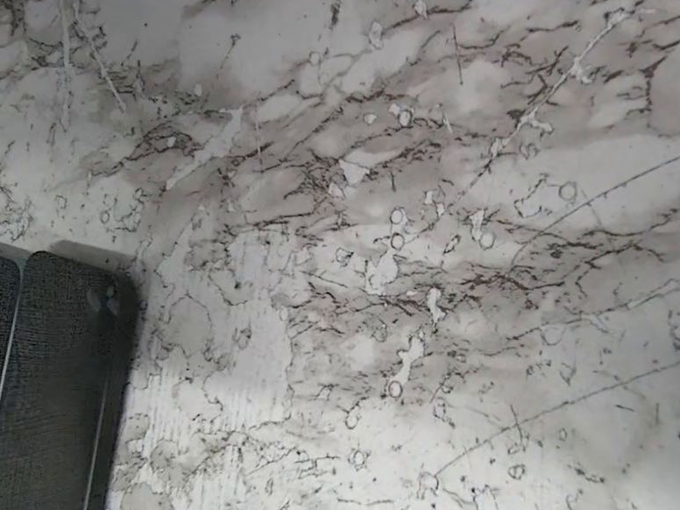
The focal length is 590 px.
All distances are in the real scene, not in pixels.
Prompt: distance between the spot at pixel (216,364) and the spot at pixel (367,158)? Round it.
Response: 10 cm

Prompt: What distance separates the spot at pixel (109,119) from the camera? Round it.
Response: 30 cm

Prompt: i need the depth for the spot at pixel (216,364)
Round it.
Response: 24 cm

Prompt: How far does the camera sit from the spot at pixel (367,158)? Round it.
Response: 22 cm

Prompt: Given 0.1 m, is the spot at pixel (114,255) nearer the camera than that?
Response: nope

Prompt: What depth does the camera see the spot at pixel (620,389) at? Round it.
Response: 15 cm

